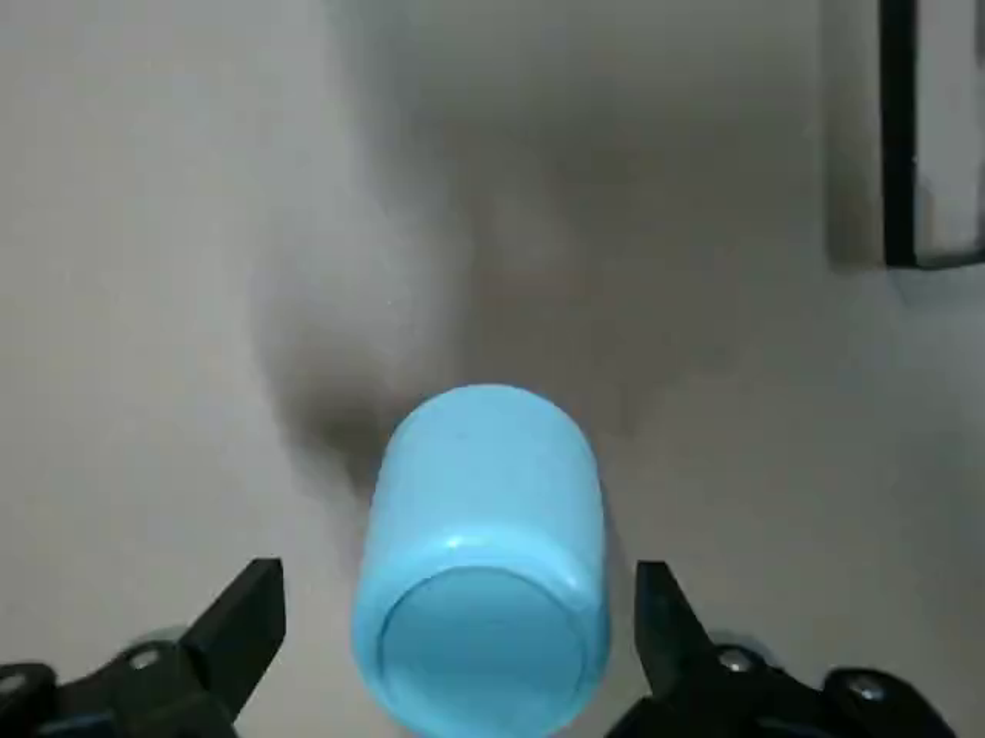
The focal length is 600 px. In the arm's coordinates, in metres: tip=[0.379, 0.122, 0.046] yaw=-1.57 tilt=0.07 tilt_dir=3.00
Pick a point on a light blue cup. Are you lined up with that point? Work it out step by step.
Light blue cup: pixel (480, 618)
Where the gripper would land: (463, 570)
Error right in the picture ~ 0.006 m
Error up in the picture ~ 0.008 m (as if seen from straight overhead; perspective puts the point's pixel below the landing spot)
Picture right, in the arm's axes = (cos(yaw), sin(yaw)) = (cos(-1.57), sin(-1.57)) = (0.001, -1.000)
Picture up, in the arm's axes = (-sin(yaw), cos(yaw)) = (1.000, 0.001)
Move = error right * picture right + error up * picture up = 0.006 * (0.001, -1.000) + 0.008 * (1.000, 0.001) = (0.008, -0.006) m
Target = tip + move = (0.379, 0.122) + (0.008, -0.006) = (0.387, 0.116) m
Distance to move = sqrt(0.008**2 + (-0.006)**2) = 0.010 m
Lined up (within 0.02 m)? 0.010 < 0.02, so yes
